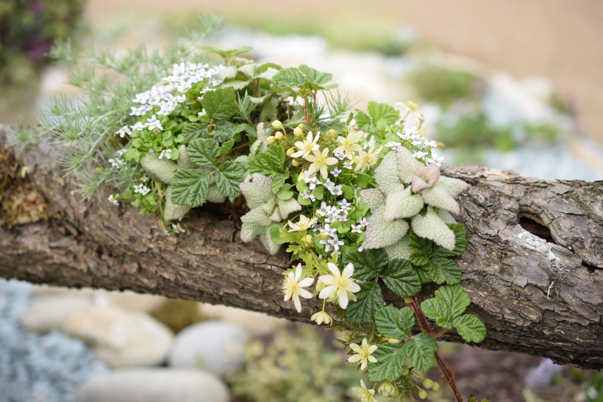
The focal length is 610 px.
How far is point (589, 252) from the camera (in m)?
0.426
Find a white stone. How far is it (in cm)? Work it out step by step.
Position in the image: (122, 336)
Endpoints: (66, 322), (169, 348)
Apparent size = sqrt((169 - 66)^2 + (348 - 322)^2) = 106 px
Physical size ≈ 16.5 cm
Depth = focal length * physical size / apparent size = 610 * 16.5 / 106 = 95.0 cm
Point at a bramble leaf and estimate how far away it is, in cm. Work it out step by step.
Position in the image: (364, 303)
Endpoints: (353, 322), (378, 284)
Apparent size = sqrt((378 - 353)^2 + (322 - 284)^2) = 45 px
Physical size ≈ 3.1 cm
Depth = focal length * physical size / apparent size = 610 * 3.1 / 45 = 42.0 cm
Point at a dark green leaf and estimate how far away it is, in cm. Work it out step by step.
Position in the image: (366, 262)
Endpoints: (343, 262), (386, 262)
Apparent size = 386 - 343 = 43 px
Physical size ≈ 3.0 cm
Depth = focal length * physical size / apparent size = 610 * 3.0 / 43 = 42.6 cm
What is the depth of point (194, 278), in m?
0.497
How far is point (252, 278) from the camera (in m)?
0.474
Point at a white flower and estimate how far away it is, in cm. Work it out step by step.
Position in the image: (296, 287)
Endpoints: (297, 264), (298, 312)
Apparent size = sqrt((298 - 297)^2 + (312 - 264)^2) = 48 px
Physical size ≈ 3.2 cm
Depth = focal length * physical size / apparent size = 610 * 3.2 / 48 = 40.7 cm
